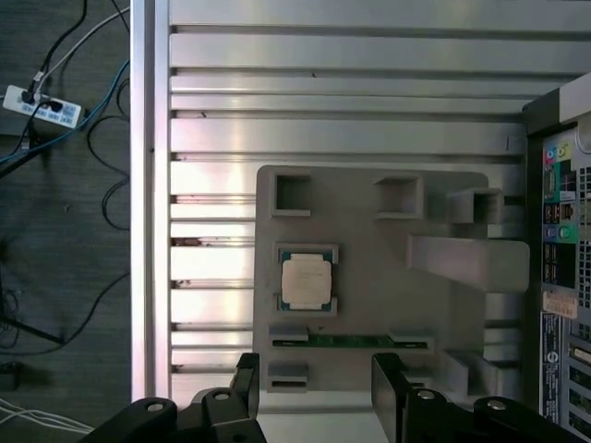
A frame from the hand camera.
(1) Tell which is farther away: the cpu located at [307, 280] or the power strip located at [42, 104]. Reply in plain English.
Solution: Between the cpu located at [307, 280] and the power strip located at [42, 104], the greater distance from the camera belongs to the power strip.
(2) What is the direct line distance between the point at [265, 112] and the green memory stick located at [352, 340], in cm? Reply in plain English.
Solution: Measured point to point, the point at [265, 112] and the green memory stick located at [352, 340] are 22 centimeters apart.
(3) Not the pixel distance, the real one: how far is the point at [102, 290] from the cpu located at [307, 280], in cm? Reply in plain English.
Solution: Taking depth into account, the point at [102, 290] and the cpu located at [307, 280] are 105 centimeters apart.
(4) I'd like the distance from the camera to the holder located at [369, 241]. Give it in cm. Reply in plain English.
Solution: The estimated depth of the holder located at [369, 241] from the camera is 34 centimeters.
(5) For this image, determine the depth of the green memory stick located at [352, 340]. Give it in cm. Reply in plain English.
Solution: The estimated depth of the green memory stick located at [352, 340] from the camera is 33 centimeters.
